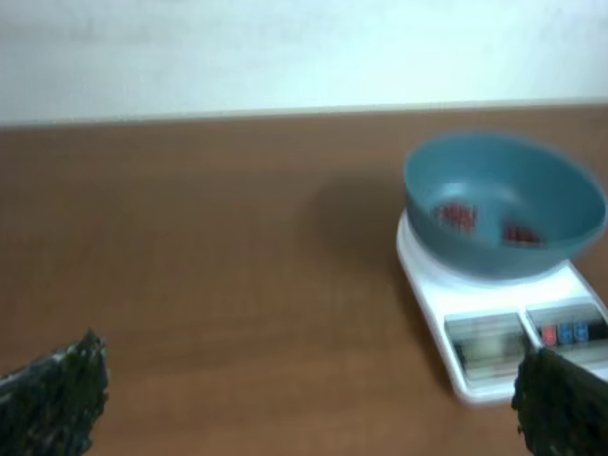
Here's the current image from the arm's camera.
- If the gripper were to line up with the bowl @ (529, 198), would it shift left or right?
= right
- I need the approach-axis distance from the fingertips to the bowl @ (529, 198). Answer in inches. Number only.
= 13
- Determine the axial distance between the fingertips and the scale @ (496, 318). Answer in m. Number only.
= 0.22
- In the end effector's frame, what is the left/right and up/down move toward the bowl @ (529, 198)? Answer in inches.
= 8 right, 4 down
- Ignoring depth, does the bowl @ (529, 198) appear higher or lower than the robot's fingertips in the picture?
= Higher
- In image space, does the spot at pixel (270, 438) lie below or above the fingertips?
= Below
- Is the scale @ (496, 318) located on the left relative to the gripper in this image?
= No
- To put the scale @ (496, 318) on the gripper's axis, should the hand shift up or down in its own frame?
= down
